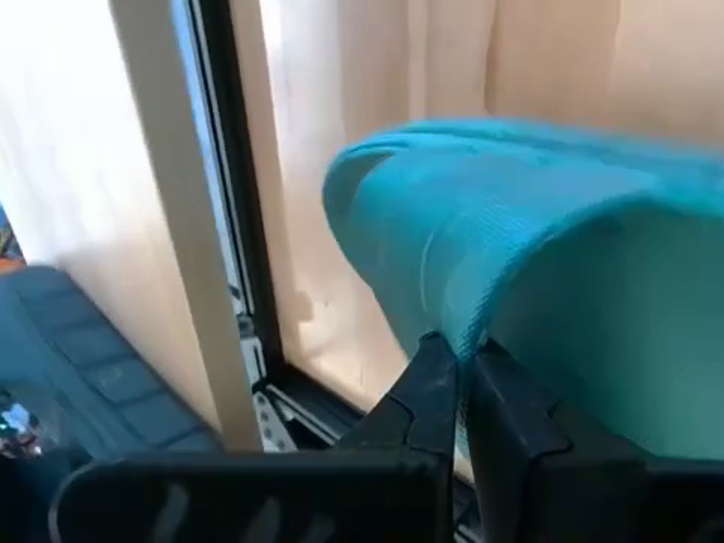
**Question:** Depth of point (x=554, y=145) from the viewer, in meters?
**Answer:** Along the camera's viewing axis, point (x=554, y=145) is 0.113 m out.

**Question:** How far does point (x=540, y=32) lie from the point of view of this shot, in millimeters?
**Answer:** Measured from the camera, point (x=540, y=32) is 175 mm away.

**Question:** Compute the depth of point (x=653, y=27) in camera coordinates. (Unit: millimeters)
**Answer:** Point (x=653, y=27) sits 148 mm from the camera.

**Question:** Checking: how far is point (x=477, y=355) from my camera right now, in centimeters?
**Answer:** The estimated depth of point (x=477, y=355) from the camera is 9.1 cm.

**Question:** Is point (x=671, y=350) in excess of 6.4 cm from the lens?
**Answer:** yep

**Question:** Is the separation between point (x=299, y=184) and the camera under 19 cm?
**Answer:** nope

